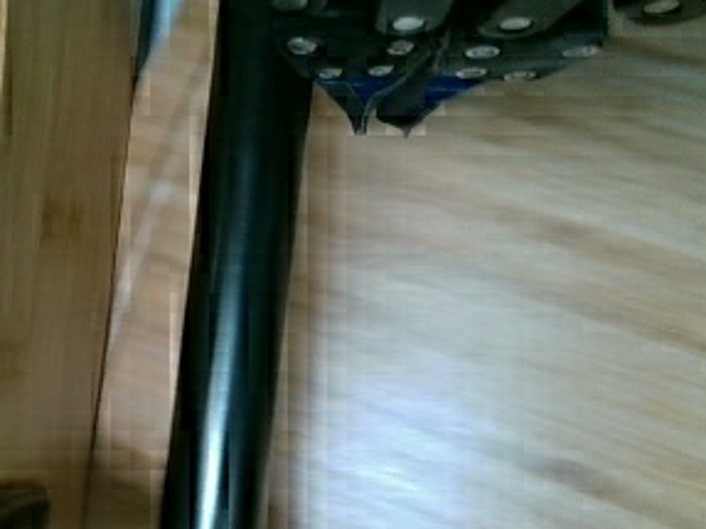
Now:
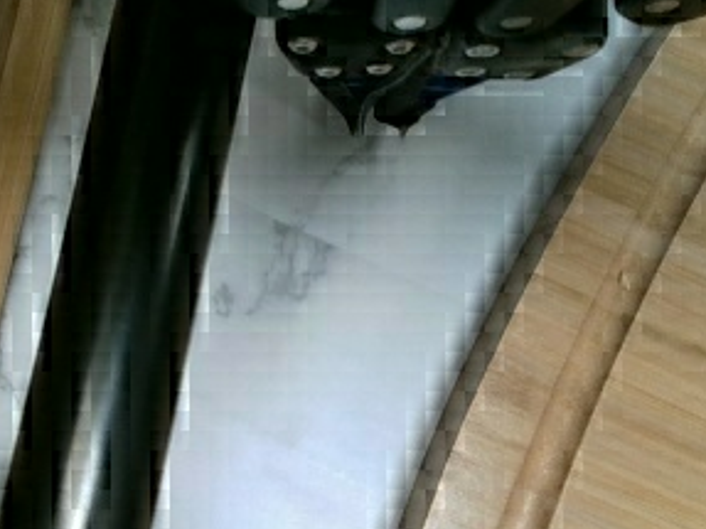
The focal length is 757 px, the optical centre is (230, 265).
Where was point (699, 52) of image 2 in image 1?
[194, 42]
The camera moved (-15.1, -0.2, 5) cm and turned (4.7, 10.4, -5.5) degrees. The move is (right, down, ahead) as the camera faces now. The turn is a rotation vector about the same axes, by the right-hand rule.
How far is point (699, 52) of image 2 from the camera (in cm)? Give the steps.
In image 1: (194, 42)
Lens distortion: small
Corrected for the turn = (194, 42) rotated by (-4.7, -10.4, 5.5) degrees = (75, 95)
Disparity in x = 75 − 699 = -624 px
Pixels from centre = 75 − 230 = -155 px
Depth = (focal length × move right − pixels from centre × move ahead) / disparity = (757 × (-15.1) − (-155) × 5) / (-624) = (-11430.7 − (-775)) / (-624) = -10655.7 / (-624) = 17.1 cm
